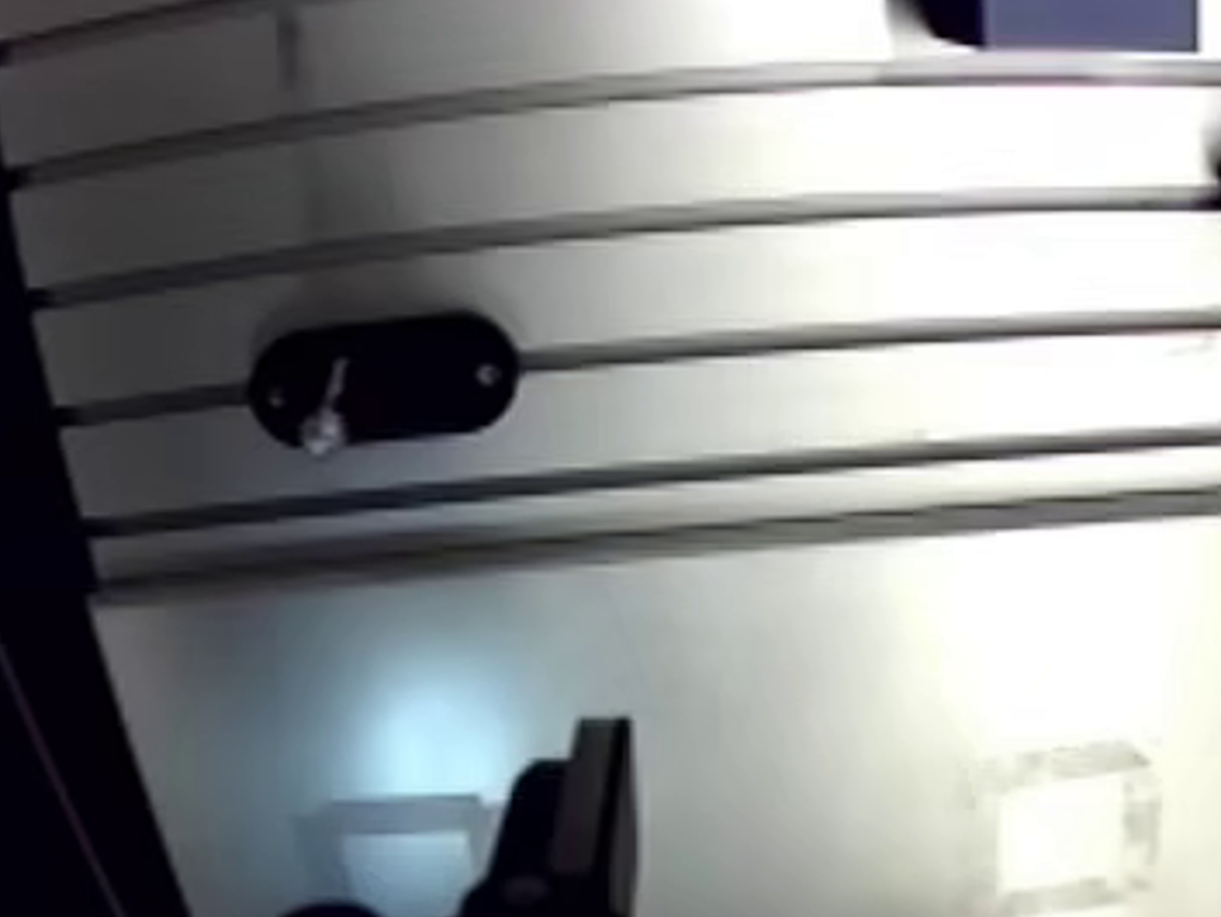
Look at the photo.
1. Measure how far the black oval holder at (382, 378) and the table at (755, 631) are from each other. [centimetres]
17.9 centimeters
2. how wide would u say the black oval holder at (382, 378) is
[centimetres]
4.7 centimeters
